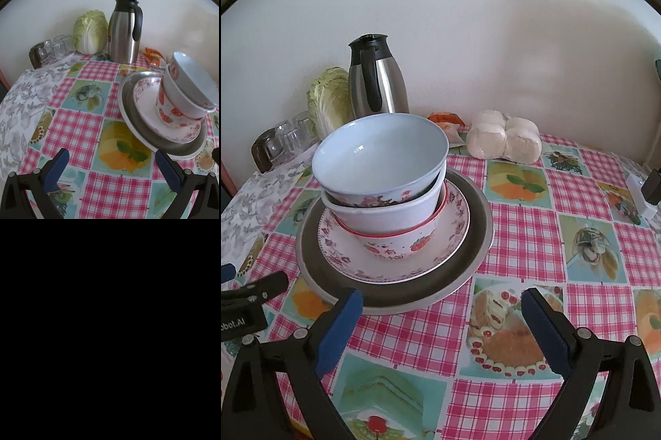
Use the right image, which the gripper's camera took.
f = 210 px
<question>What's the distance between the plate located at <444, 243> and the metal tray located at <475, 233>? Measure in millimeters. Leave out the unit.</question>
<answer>37</answer>
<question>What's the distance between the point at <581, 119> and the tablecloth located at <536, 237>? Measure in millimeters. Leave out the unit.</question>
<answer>445</answer>
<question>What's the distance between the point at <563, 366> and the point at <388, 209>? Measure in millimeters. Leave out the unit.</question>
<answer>134</answer>
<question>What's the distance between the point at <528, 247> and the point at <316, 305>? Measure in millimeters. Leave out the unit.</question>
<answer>291</answer>
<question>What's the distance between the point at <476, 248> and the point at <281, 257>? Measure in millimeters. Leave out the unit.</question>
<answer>310</answer>
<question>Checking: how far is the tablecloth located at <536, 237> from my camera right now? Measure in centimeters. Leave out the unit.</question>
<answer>26.9</answer>
